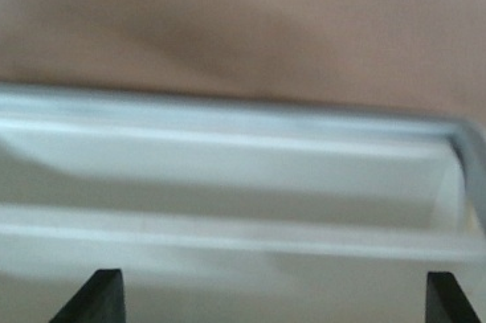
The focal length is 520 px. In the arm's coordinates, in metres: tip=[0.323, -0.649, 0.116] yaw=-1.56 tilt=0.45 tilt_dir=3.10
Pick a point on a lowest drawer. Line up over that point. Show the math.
Lowest drawer: at (199, 182)
Spot straight below the gripper: (291, 118)
Gap right in the picture: about -0.050 m
Gap up in the picture: about -0.035 m
Picture right, in the arm's axes = (cos(yaw), sin(yaw)) = (cos(-1.56), sin(-1.56)) = (0.011, -1.000)
Picture up, in the arm's axes = (-sin(yaw), cos(yaw)) = (1.000, 0.011)
Move = gap right * picture right + gap up * picture up = -0.050 * (0.011, -1.000) + (-0.035) * (1.000, 0.011) = (-0.036, 0.050) m
Target = tip + move = (0.323, -0.649) + (-0.036, 0.050) = (0.287, -0.599) m
Length of the move = sqrt((-0.036)^2 + 0.050^2) = 0.062 m
Lined up to begin with (within 0.02 m)? 0.062 >= 0.02, so no
